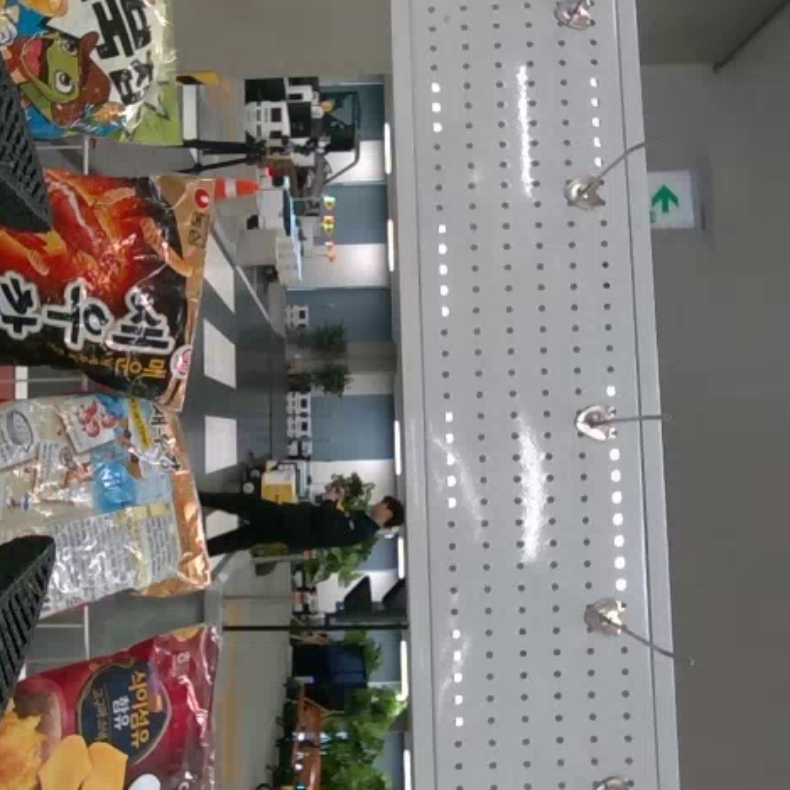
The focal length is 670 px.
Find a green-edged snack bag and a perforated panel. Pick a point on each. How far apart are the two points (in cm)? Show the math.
Green-edged snack bag: pixel (112, 64), depth: about 48.3 cm
Perforated panel: pixel (490, 404), depth: about 49.0 cm
Offset in the image plane: about 37.3 cm
Depth offset = 49.0 - 48.3 = 0.7 cm
Straight-line distance = sqrt(offset in the image plane^2 + depth offset^2) = sqrt(37.3^2 + 0.7^2) = 37.3 cm
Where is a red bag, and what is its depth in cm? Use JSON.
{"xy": [144, 698], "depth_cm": 47.4}
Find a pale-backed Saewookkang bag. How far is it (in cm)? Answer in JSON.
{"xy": [17, 480], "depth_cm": 43.2}
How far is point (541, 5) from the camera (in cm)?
50.3
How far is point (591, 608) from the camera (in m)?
0.480
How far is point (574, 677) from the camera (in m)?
0.478
